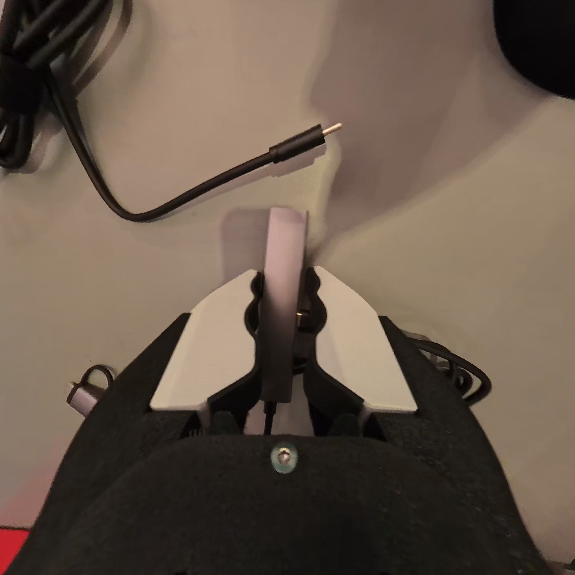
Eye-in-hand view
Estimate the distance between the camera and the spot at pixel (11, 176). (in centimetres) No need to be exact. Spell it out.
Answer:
fourteen centimetres
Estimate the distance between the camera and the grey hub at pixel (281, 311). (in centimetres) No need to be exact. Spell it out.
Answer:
thirteen centimetres
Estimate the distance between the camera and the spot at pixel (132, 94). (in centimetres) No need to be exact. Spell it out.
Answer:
twelve centimetres
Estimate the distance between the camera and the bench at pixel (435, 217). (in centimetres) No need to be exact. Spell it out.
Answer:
thirteen centimetres
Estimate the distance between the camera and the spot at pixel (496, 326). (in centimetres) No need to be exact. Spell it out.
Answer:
fifteen centimetres
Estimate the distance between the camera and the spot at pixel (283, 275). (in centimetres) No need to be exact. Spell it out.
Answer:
thirteen centimetres
